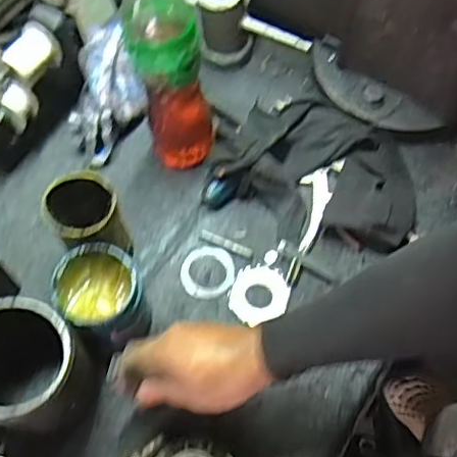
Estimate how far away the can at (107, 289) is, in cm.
64.3
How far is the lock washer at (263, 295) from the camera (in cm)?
70.6
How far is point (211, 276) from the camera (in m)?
0.716
